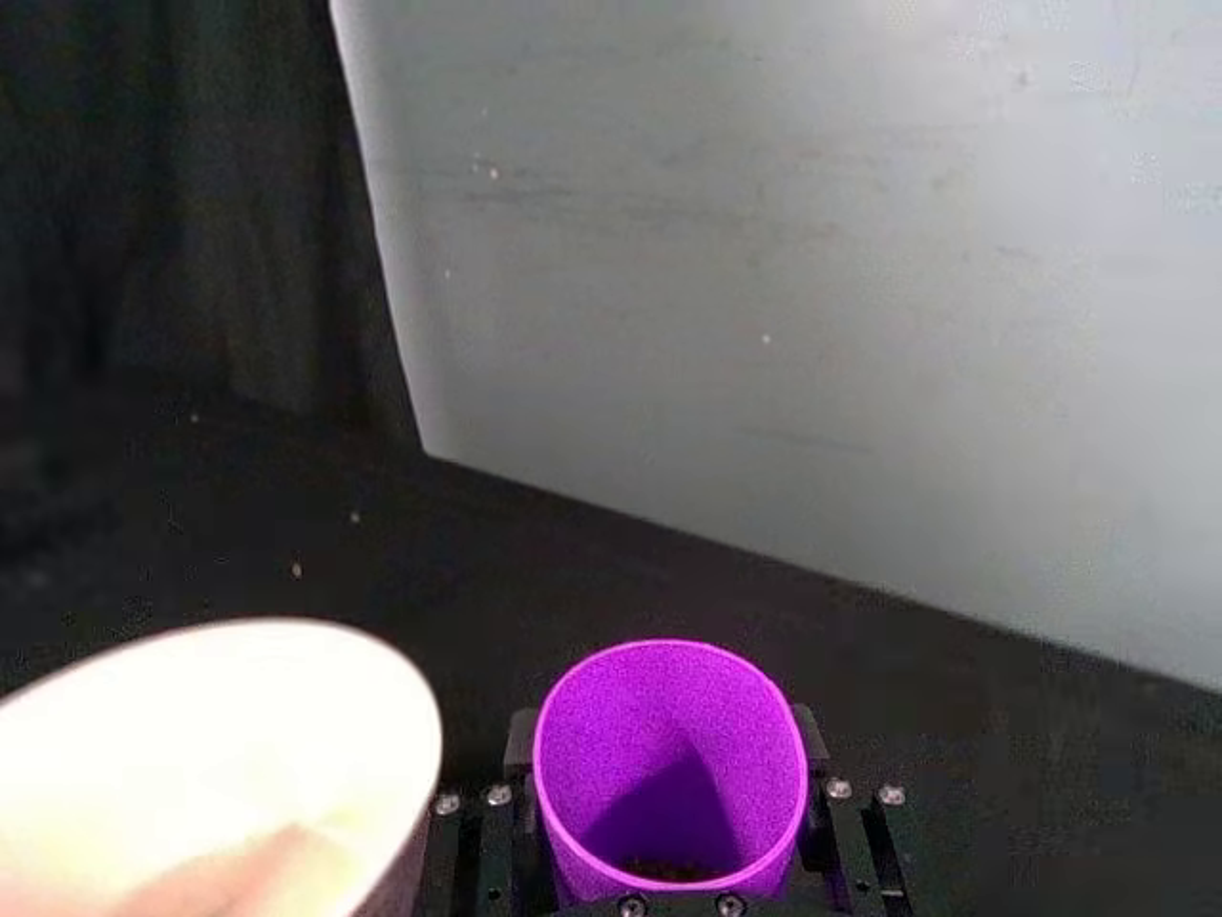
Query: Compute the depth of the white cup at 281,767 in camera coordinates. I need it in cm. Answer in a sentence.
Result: Relative to the camera, the white cup at 281,767 sits at a depth of 24.5 cm.
